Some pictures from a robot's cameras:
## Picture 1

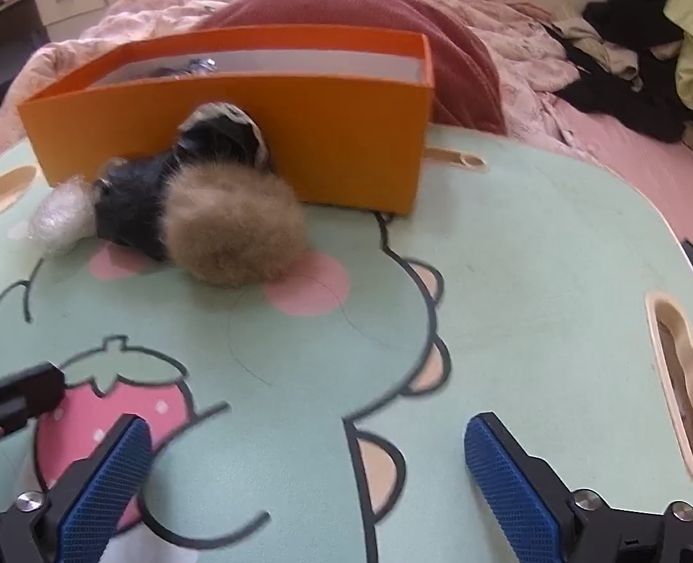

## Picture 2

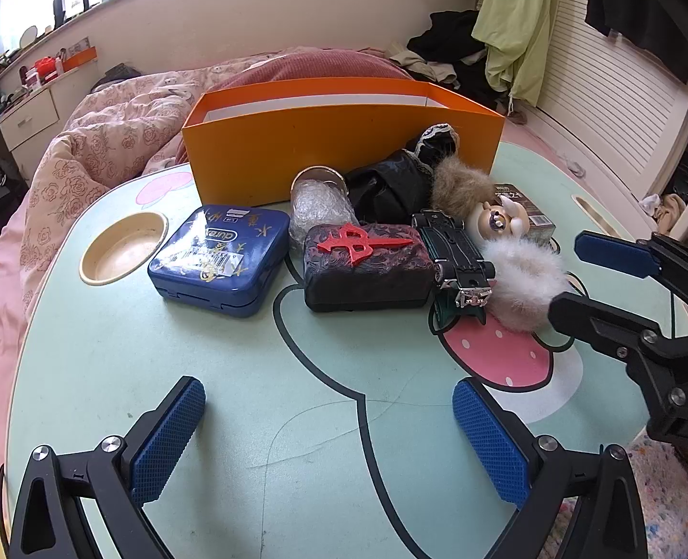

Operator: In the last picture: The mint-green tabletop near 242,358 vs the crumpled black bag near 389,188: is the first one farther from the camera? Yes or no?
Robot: no
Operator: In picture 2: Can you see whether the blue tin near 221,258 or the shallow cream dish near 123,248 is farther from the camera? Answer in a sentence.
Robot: When the blue tin near 221,258 and the shallow cream dish near 123,248 are compared by camera distance, the farther is the shallow cream dish.
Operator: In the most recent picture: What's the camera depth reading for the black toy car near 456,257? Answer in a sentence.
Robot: The range from the camera to the black toy car near 456,257 is 13.3 cm.
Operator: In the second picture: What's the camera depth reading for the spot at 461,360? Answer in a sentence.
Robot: The spot at 461,360 lies at roughly 12.4 cm from the camera.
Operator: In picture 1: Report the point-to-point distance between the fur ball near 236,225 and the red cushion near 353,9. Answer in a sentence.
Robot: From the fur ball near 236,225 to the red cushion near 353,9 it is 23.7 cm.
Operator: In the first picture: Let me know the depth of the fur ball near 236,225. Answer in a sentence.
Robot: The distance from the camera to the fur ball near 236,225 is 13.1 cm.
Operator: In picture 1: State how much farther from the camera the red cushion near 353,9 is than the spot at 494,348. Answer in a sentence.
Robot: Measured from the camera, the red cushion near 353,9 sits behind the spot at 494,348 by 11.4 cm.
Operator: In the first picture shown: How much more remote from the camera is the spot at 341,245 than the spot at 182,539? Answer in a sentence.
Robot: The additional distance from the camera to the spot at 341,245, beyond the spot at 182,539, is 8.7 cm.
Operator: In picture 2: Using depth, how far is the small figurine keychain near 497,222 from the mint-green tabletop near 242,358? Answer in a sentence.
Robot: The real-world distance between the small figurine keychain near 497,222 and the mint-green tabletop near 242,358 is approximately 14.5 cm.
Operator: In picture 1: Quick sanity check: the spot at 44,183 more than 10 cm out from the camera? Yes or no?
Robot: yes
